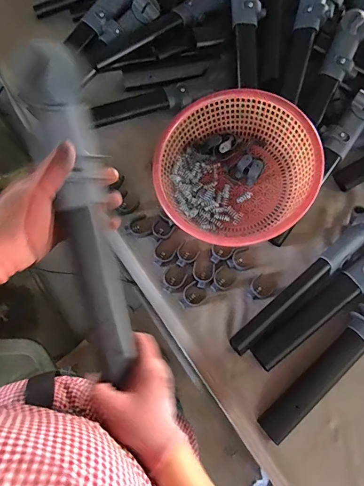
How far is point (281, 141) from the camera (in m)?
0.593
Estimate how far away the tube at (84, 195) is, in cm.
36.8
